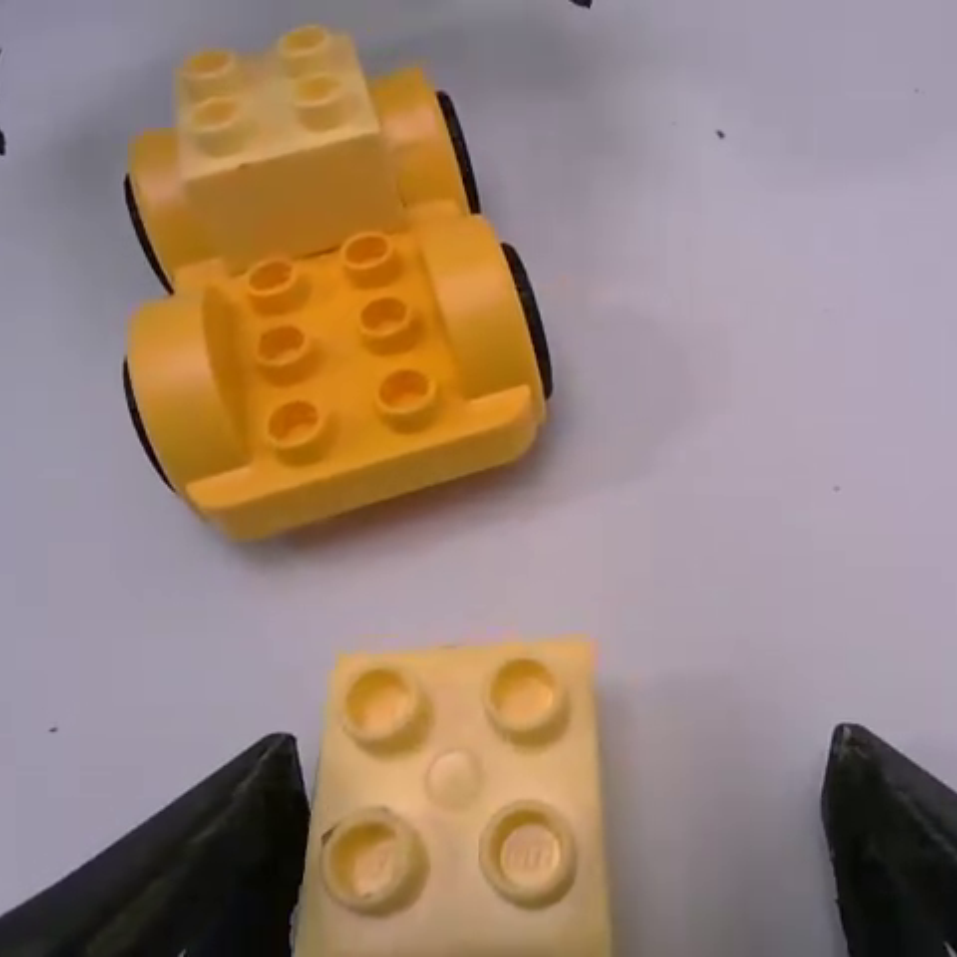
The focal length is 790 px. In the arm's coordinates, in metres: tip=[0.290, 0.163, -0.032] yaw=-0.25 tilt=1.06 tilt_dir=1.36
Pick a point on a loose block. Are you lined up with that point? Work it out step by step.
Loose block: at (453, 778)
Where the gripper would land if it went straight down: (566, 774)
Gap right in the image ≈ -0.010 m
Gap up in the image ≈ -0.004 m
Image right, in the arm's axes = (cos(yaw), sin(yaw)) = (cos(-0.25), sin(-0.25)) = (0.969, -0.247)
Image up, in the arm's axes = (-sin(yaw), cos(yaw)) = (0.247, 0.969)
Move = gap right * image right + gap up * image up = -0.010 * (0.969, -0.247) + (-0.004) * (0.247, 0.969) = (-0.011, -0.001) m
Goal = tip + move = (0.290, 0.163) + (-0.011, -0.001) = (0.279, 0.162) m
Distance to move = sqrt((-0.011)^2 + (-0.001)^2) = 0.011 m
Lined up (within 0.02 m)? 0.011 < 0.02, so yes
